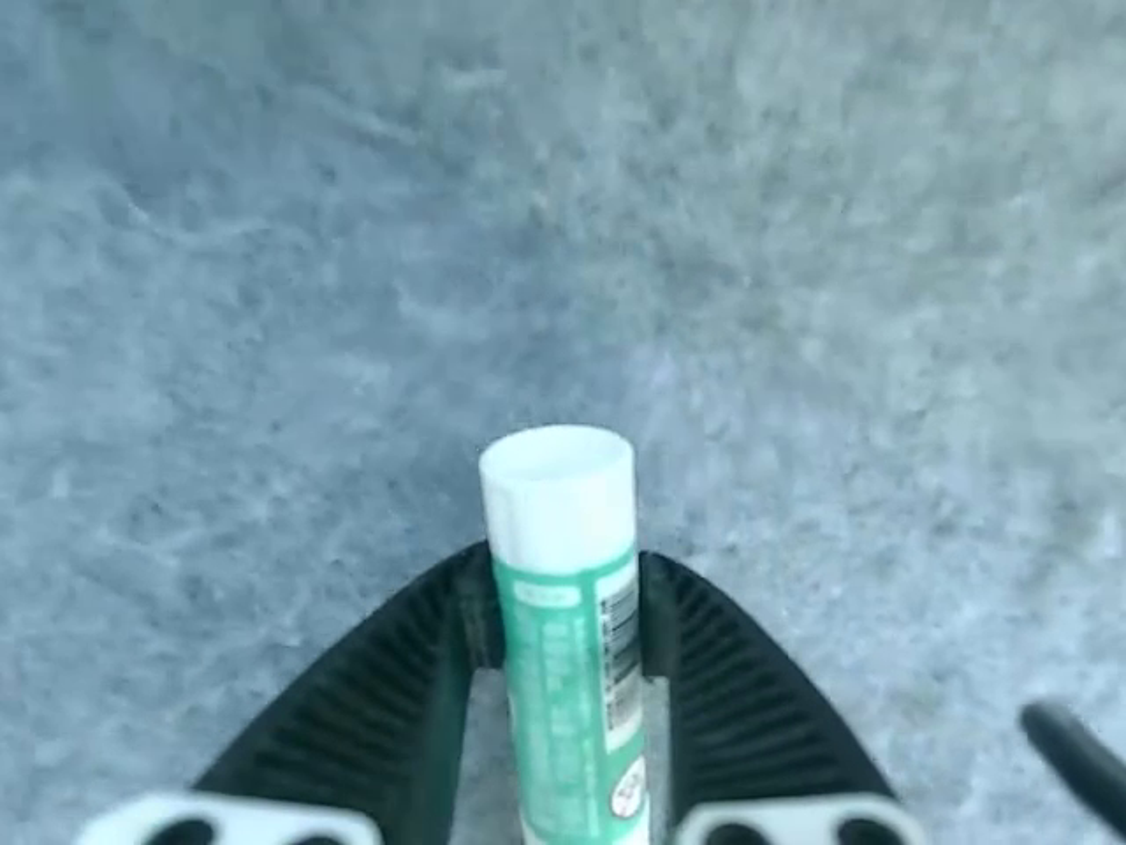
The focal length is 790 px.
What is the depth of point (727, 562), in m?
0.14
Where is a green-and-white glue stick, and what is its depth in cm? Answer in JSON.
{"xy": [558, 513], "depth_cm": 10.6}
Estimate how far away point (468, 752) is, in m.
0.15
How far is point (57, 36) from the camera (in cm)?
11.9
